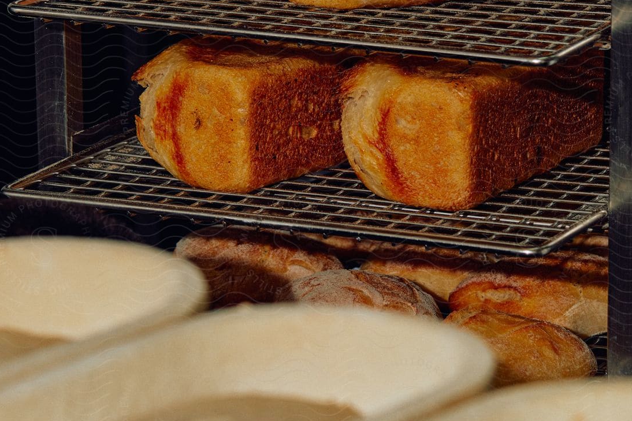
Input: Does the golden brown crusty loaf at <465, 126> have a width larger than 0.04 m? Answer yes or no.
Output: Yes
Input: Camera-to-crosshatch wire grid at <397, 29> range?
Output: Approx. 1.65 m
